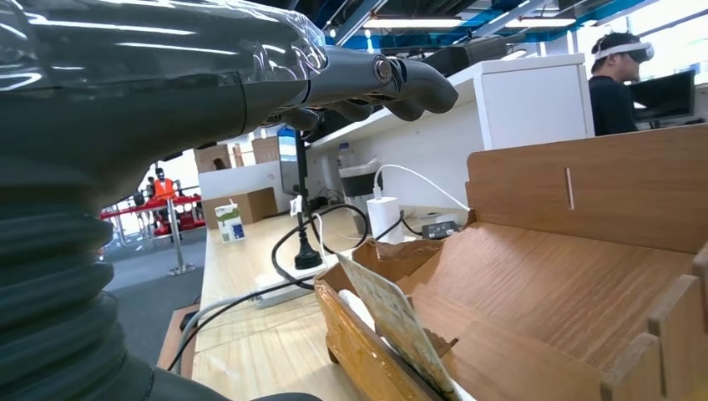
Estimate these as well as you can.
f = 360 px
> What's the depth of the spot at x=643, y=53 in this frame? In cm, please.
Roughly 161.9 cm from the viewpoint.
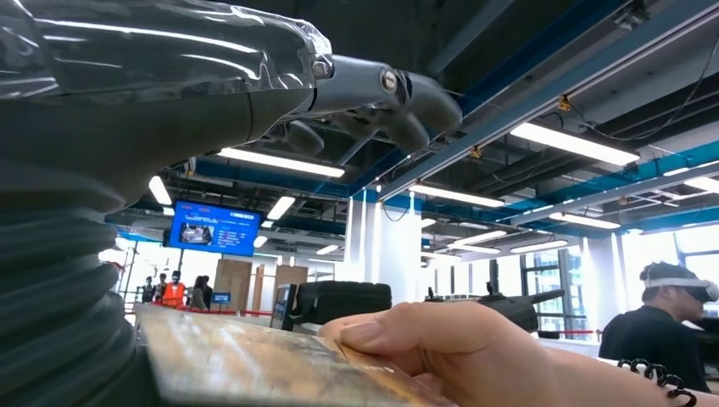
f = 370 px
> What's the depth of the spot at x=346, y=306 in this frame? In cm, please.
Roughly 93.1 cm from the viewpoint.
